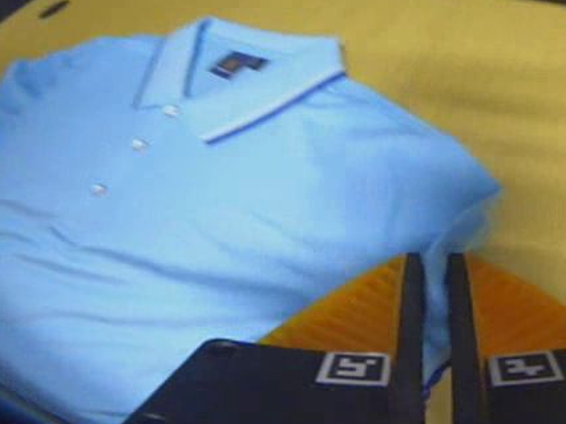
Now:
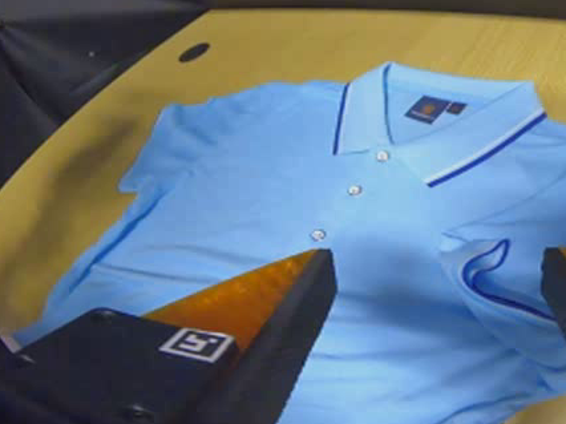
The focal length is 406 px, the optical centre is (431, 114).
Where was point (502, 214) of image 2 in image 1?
[277, 177]
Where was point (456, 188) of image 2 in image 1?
[234, 147]
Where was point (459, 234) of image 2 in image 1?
[226, 196]
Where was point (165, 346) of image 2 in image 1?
on the gripper
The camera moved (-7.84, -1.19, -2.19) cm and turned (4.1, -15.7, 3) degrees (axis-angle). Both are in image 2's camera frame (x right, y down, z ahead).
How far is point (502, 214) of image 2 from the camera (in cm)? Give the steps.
Match in image 1: (277, 177)
Lens distortion: too large to triangulate
Depth ≈ 26.4 cm
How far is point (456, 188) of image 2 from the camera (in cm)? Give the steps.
Match in image 1: (234, 147)
Lens distortion: too large to triangulate
Depth ≈ 28.6 cm
